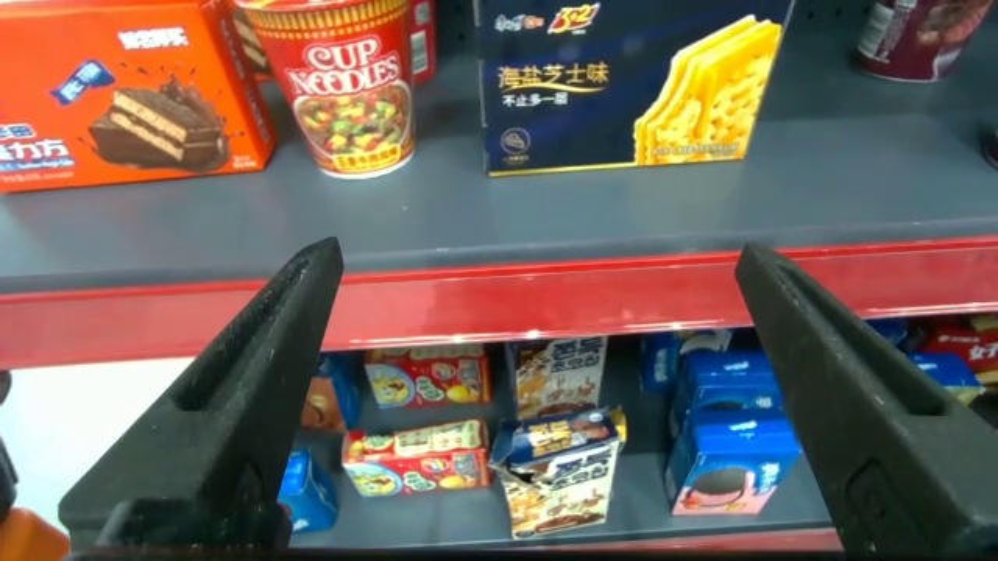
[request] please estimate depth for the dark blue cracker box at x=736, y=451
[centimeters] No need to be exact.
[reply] 50
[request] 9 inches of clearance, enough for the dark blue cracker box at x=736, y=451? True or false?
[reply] True
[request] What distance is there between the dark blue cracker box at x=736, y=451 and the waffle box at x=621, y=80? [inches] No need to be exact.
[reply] 15
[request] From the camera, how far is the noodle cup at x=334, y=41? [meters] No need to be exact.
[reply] 0.26
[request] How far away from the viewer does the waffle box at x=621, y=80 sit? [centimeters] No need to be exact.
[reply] 28
